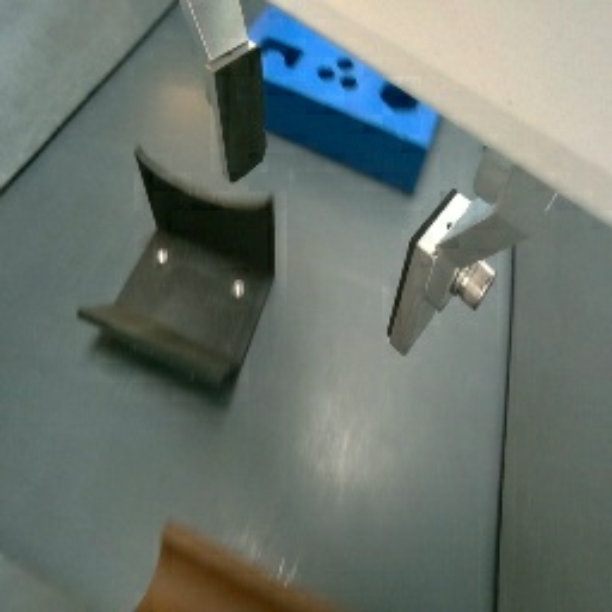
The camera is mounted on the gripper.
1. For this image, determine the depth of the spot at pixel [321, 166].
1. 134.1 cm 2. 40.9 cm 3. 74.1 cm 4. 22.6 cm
2. 40.9 cm
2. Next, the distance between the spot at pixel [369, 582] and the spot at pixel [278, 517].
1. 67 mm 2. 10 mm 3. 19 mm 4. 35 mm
1. 67 mm
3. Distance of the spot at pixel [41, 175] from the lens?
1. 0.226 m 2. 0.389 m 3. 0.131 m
2. 0.389 m
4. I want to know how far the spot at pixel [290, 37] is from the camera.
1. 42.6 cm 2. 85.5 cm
1. 42.6 cm
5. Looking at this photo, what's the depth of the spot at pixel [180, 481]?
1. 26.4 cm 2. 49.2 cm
1. 26.4 cm
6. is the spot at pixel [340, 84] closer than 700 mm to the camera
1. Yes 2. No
1. Yes
